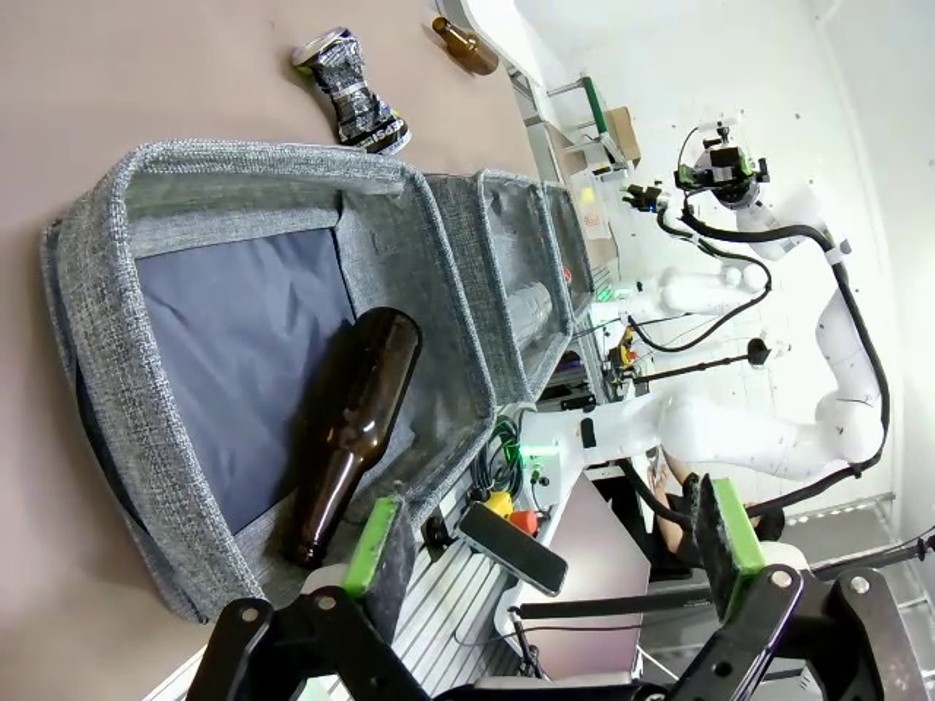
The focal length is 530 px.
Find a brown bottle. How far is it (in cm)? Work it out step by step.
Position in the image: (339, 451)
Opposite edges: (323, 426), (382, 453)
Apparent span = √((382 − 323)² + (453 − 426)²) = 65 px
Real span ≈ 4.2 cm
Distance from the camera = focal length × real span / apparent span = 530 × 4.2 / 65 = 34.2 cm
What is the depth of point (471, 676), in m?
0.726
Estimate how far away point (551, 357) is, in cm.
61.6
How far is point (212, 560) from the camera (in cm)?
18.9
